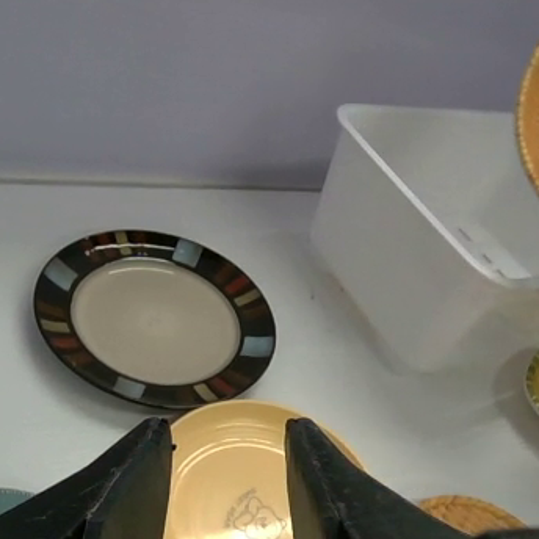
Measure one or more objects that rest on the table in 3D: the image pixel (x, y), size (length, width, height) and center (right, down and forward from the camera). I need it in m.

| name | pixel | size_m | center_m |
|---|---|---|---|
| brown rimmed plate | [151, 318] | [0.210, 0.203, 0.024] | [-0.102, 0.046, 0.564] |

